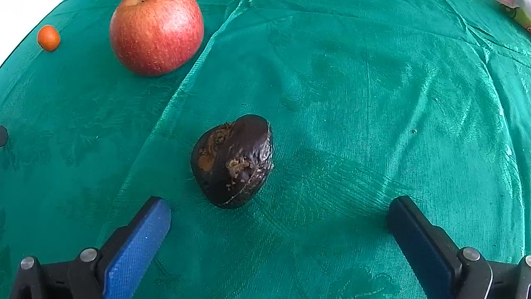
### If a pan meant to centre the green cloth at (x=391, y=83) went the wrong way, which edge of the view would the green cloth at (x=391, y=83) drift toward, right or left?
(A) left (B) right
(B) right

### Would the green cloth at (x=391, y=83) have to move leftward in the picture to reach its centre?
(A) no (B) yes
(B) yes

